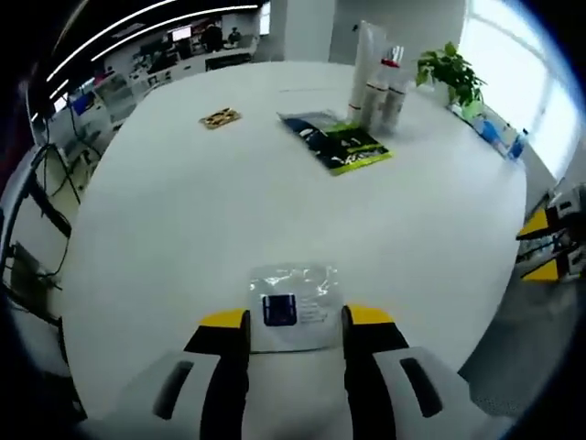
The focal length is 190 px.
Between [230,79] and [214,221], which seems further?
[230,79]

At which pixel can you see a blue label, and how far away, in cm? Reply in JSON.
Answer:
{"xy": [293, 304], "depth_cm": 12.9}

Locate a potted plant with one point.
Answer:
[450, 71]

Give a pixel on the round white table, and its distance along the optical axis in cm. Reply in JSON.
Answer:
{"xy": [183, 229], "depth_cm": 15.9}

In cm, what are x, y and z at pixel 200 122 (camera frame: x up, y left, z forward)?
(17.6, 17.3, 28.7)

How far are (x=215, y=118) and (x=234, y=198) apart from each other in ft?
0.678

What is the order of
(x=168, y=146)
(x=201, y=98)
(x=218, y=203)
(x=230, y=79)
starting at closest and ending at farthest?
(x=218, y=203)
(x=168, y=146)
(x=201, y=98)
(x=230, y=79)

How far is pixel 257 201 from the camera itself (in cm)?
18.3

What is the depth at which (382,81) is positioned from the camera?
210mm

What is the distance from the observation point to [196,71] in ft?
4.571

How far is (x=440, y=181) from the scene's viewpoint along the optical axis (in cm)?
23.0

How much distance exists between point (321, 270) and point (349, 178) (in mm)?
115

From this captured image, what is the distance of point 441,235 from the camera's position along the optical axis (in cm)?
17.3

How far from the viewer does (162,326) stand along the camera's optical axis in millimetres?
106

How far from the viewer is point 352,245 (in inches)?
6.33

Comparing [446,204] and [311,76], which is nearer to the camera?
[446,204]

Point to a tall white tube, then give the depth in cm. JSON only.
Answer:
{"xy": [368, 63], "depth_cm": 20.0}

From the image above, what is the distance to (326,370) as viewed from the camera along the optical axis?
0.101 metres

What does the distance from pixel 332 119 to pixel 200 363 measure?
33.9 centimetres

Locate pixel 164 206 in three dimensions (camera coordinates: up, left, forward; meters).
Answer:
(0.014, 0.141, 0.173)

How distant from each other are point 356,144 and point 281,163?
0.370 ft
